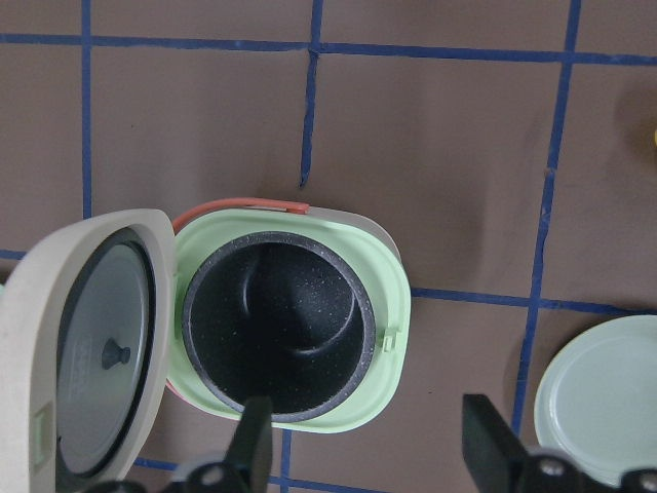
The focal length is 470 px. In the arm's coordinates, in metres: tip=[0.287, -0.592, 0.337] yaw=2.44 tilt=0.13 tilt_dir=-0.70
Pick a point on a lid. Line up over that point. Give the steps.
Lid: at (85, 302)
Spot straight below the gripper: (382, 307)
Offset right in the picture ≈ -0.151 m
Offset up in the picture ≈ 0.023 m
Picture right, in the arm's axes = (cos(yaw), sin(yaw)) = (cos(2.44), sin(2.44)) = (-0.764, 0.645)
Picture up, in the arm's axes = (-sin(yaw), cos(yaw)) = (-0.645, -0.764)
Move = offset right · picture right + offset up · picture up = -0.151 · (-0.764, 0.645) + 0.023 · (-0.645, -0.764) = (0.101, -0.115) m
Goal = tip + move = (0.287, -0.592) + (0.101, -0.115) = (0.388, -0.707) m
Distance to move = √(0.101² + (-0.115)²) = 0.153 m
Lined up before moving (within 0.02 m)? 0.153 ≥ 0.02, so no
